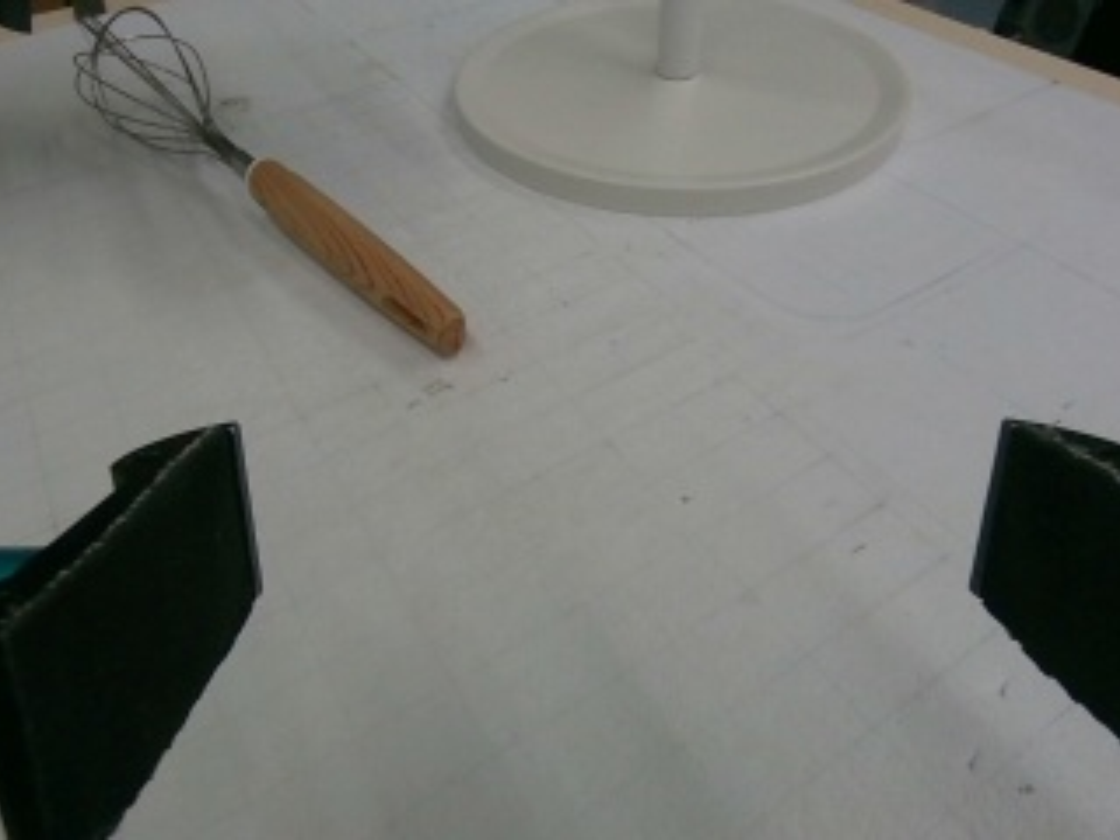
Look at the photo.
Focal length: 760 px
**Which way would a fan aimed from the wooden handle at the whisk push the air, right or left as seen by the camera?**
left

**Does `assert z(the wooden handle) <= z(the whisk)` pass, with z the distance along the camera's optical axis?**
yes

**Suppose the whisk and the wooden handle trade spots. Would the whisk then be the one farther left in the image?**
no

